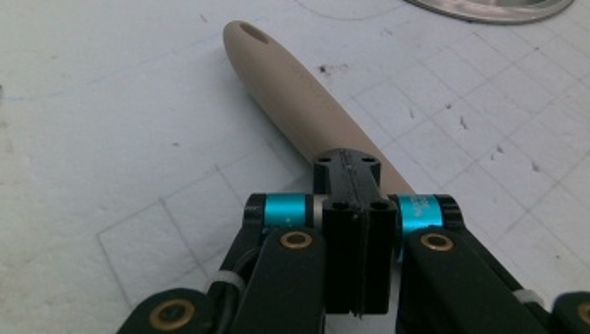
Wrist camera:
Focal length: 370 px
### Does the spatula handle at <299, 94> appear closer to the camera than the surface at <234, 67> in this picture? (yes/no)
yes

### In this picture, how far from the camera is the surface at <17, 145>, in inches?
4.7

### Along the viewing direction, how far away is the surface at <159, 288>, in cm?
10.0

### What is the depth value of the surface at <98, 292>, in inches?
3.9

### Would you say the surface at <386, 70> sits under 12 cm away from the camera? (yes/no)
no

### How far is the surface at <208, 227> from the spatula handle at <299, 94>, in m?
0.047

